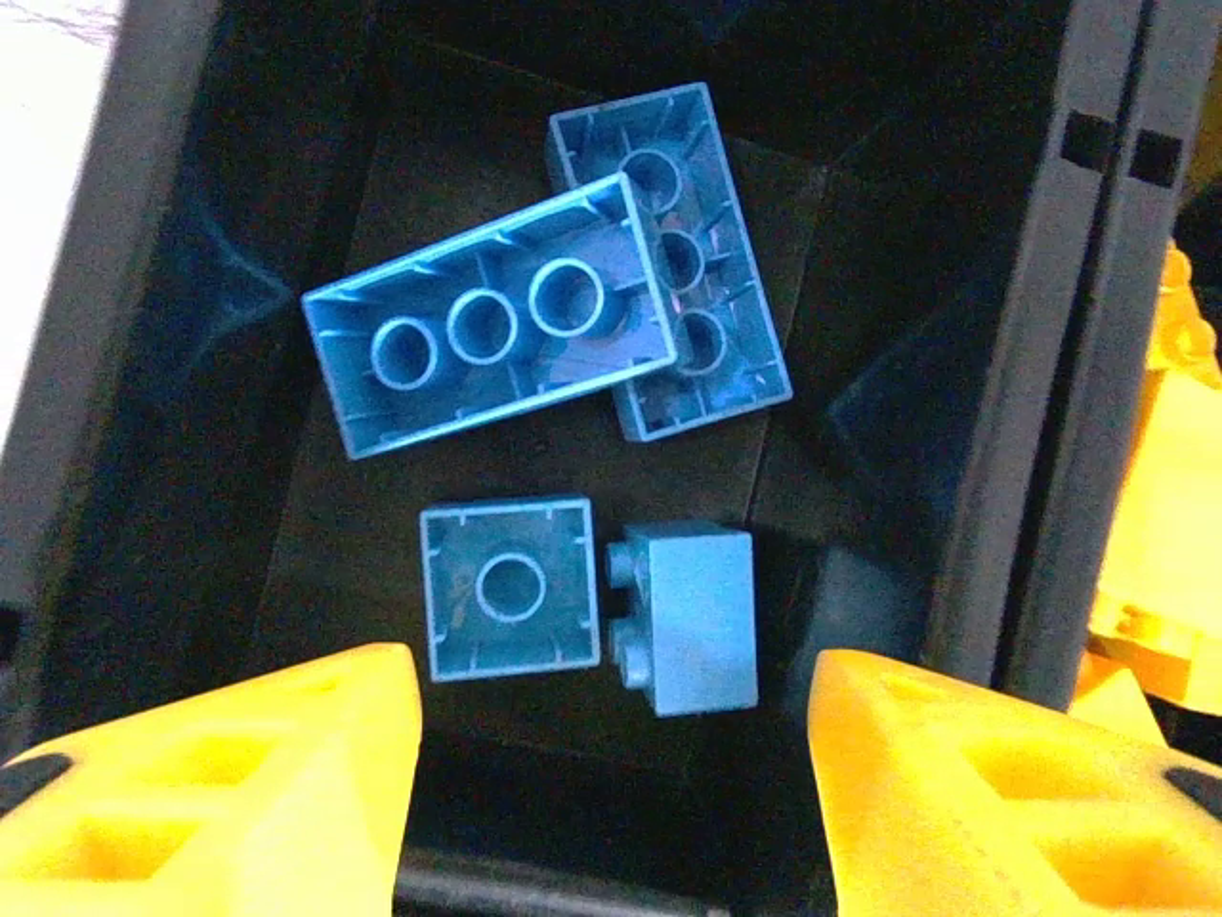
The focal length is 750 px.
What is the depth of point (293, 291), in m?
0.130
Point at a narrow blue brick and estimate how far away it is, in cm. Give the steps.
Position in the image: (510, 600)
Edge pixels: (504, 502), (516, 673)
Span in pixels = √((516 - 504)² + (673 - 502)²) = 171 px
True span ≈ 3.1 cm
Distance from the camera = focal length × true span / span in pixels = 750 × 3.1 / 171 = 13.6 cm
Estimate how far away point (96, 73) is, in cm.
15.3
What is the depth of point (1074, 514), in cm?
9.7
